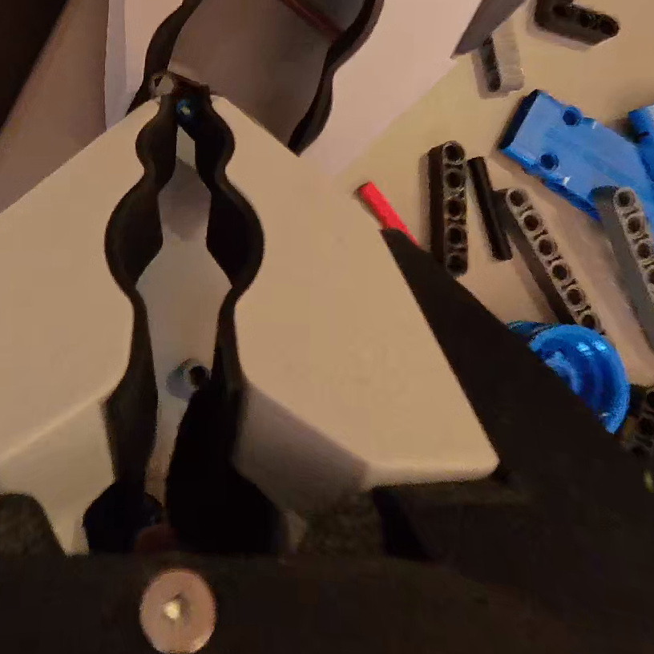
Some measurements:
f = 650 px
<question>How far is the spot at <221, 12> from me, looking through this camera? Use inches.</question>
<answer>About 6.9 inches</answer>
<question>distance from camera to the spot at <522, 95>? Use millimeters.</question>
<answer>About 208 millimeters</answer>
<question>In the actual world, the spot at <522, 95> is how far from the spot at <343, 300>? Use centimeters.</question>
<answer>About 15.2 centimeters</answer>
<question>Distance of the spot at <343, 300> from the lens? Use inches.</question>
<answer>About 3.4 inches</answer>
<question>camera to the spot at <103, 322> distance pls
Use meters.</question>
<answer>About 0.077 meters</answer>
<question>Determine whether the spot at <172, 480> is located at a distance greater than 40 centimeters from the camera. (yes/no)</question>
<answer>No</answer>
